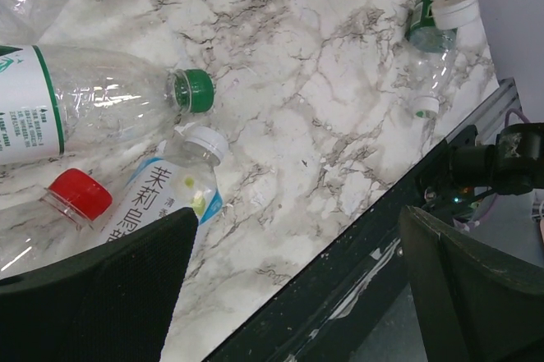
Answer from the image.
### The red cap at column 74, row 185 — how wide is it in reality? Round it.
2 centimetres

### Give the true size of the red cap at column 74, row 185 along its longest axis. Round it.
3 centimetres

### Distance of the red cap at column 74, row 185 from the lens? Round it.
20 centimetres

